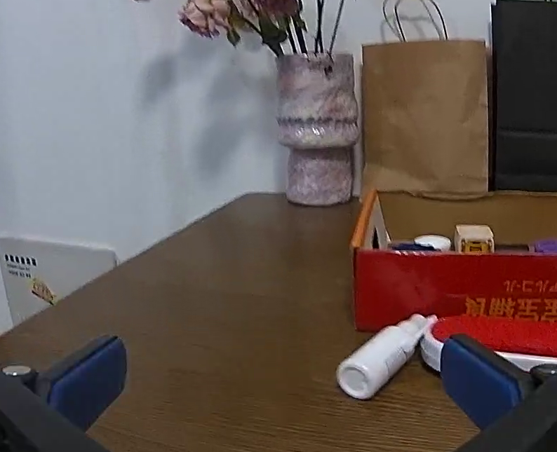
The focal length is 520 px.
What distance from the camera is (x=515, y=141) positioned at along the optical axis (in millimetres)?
704

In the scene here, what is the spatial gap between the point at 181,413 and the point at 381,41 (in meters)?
0.715

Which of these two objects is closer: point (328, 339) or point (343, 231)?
point (328, 339)

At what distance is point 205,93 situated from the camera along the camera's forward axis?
0.974m

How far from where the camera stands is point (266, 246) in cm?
64.5

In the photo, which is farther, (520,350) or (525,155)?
(525,155)

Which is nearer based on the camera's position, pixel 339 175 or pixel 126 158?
pixel 339 175

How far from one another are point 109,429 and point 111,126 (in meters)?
0.873

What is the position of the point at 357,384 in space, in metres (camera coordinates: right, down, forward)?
(0.051, 0.103, 0.328)

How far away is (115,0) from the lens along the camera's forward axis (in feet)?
3.234

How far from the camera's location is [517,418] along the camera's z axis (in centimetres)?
7.7

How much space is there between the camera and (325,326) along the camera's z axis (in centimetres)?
43.5

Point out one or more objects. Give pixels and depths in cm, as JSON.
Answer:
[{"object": "white bottle", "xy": [379, 355], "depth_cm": 33.0}, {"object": "red-topped brush", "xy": [520, 343], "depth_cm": 32.1}, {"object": "brown paper bag", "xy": [425, 115], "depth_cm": 78.4}, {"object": "red cardboard box", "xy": [534, 298], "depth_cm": 37.1}, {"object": "brown table", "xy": [218, 305], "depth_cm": 48.3}]

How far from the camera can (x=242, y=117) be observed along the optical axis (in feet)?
3.156

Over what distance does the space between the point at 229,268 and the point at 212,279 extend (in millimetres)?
35

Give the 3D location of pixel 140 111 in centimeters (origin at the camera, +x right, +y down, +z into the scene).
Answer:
(-28.3, -23.3, 103.4)

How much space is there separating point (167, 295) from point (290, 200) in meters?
0.400

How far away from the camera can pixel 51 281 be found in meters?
1.240
